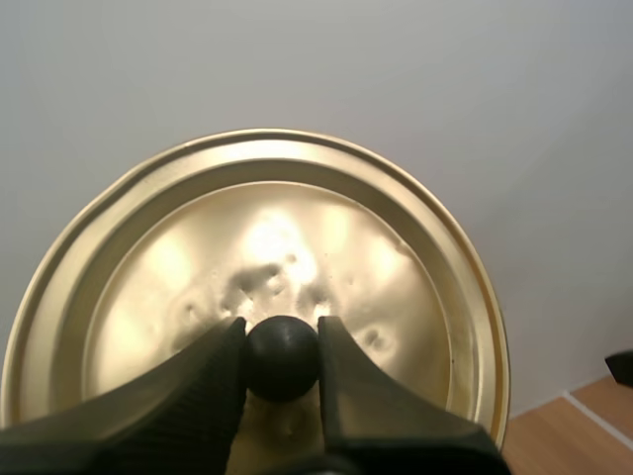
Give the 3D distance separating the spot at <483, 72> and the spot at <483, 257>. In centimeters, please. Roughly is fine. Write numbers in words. Twenty centimetres
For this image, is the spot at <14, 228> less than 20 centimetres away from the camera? No
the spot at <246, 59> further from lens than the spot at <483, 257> No
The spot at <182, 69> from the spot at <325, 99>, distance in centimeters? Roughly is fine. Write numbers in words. Twelve centimetres
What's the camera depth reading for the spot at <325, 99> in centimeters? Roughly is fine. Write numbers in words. Thirty-four centimetres
